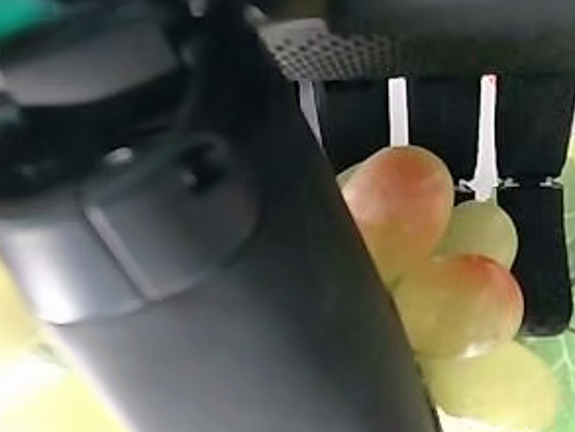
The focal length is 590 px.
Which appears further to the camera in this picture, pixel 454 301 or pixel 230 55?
pixel 454 301

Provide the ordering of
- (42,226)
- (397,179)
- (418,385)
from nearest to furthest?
(42,226) → (418,385) → (397,179)

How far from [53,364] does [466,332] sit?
0.07 metres

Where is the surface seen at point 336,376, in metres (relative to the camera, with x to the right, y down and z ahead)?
(0.005, 0.017, 0.062)

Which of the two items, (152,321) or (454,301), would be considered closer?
(152,321)

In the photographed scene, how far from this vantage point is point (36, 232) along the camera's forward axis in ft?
0.17

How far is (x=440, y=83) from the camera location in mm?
129

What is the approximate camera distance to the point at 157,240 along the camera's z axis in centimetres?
5.0

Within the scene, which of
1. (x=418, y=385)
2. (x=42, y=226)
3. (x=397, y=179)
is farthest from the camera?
(x=397, y=179)

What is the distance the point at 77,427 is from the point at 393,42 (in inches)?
2.97

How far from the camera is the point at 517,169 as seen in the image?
5.52 inches

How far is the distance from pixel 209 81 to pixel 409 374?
0.04 meters

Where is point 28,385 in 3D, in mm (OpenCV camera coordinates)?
(-39, 26, 95)

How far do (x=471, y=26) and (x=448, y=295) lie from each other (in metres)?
0.06

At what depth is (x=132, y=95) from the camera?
5.3cm

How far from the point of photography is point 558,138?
0.438 feet

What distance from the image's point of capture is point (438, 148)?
0.14m

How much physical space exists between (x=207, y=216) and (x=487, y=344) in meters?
0.07

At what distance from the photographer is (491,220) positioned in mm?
128

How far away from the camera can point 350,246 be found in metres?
0.06

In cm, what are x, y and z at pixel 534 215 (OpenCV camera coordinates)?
(5.9, 0.0, 13.6)

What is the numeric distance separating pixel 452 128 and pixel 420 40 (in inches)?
2.23

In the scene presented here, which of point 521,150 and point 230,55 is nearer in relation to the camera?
point 230,55
